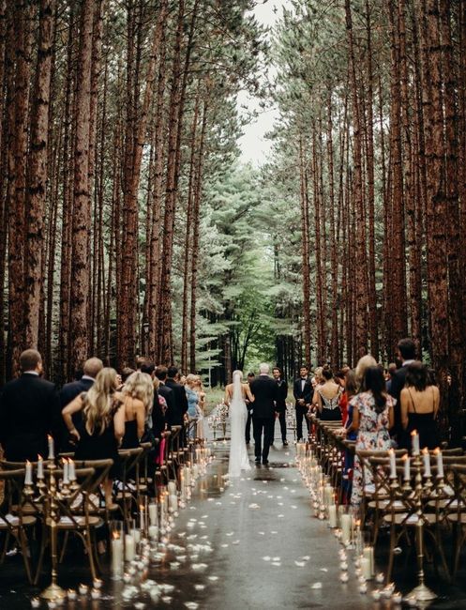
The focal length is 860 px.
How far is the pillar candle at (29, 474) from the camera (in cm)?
704.3
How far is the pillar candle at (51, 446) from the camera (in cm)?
727.3
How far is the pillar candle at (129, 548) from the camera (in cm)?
864.1
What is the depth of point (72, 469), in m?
7.035
